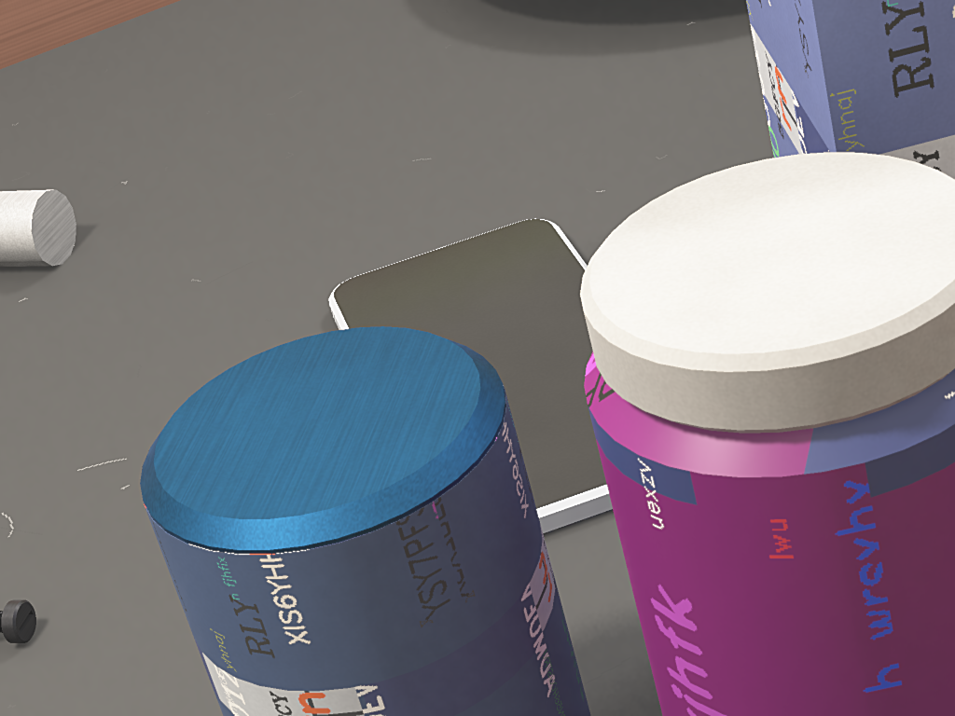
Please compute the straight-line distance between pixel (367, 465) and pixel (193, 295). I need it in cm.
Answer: 33.1 cm
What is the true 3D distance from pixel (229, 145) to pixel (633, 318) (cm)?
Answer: 49.3 cm
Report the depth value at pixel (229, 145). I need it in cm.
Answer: 82.7 cm
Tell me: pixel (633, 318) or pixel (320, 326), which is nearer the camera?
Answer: Pixel (633, 318)
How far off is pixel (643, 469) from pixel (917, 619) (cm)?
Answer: 5.1 cm
